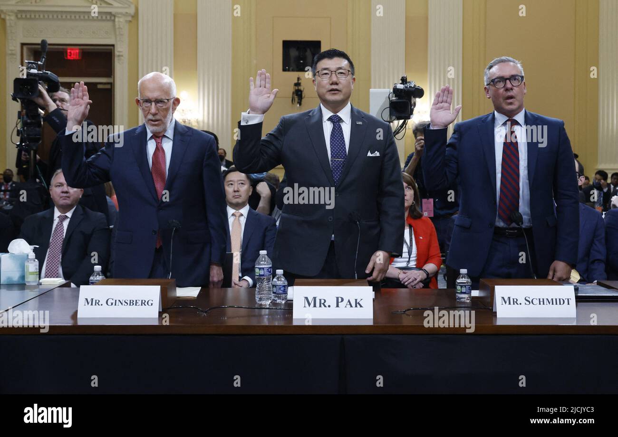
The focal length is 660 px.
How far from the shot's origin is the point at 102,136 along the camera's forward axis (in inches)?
277

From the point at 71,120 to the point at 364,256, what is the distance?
1.21 meters

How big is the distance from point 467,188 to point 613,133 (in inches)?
367

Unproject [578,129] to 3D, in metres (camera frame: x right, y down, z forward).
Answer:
(4.43, -1.46, 10.89)

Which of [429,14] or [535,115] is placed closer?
[535,115]

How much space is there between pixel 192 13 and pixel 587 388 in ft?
31.8

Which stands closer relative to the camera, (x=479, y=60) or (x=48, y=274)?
(x=48, y=274)

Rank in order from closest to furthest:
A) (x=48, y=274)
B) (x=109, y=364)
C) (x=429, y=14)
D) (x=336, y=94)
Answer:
(x=109, y=364) → (x=336, y=94) → (x=48, y=274) → (x=429, y=14)

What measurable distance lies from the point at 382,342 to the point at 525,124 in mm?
1316

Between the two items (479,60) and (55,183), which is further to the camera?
(479,60)

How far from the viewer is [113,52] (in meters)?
10.5

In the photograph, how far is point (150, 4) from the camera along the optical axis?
10297 mm

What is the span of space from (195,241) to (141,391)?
38.7 inches

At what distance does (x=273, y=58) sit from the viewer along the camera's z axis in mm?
10406

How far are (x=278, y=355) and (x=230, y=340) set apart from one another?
0.45 ft

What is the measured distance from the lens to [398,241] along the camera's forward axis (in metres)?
2.43

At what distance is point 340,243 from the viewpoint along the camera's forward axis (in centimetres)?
245

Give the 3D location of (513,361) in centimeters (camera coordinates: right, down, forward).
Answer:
(55, 39, 180)

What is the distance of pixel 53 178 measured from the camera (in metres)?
3.77

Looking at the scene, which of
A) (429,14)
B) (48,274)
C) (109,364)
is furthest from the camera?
(429,14)

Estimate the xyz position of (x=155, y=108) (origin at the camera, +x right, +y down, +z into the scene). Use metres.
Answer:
(-0.62, -0.44, 2.66)

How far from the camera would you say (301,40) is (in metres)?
10.4

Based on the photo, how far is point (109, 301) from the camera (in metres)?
1.93
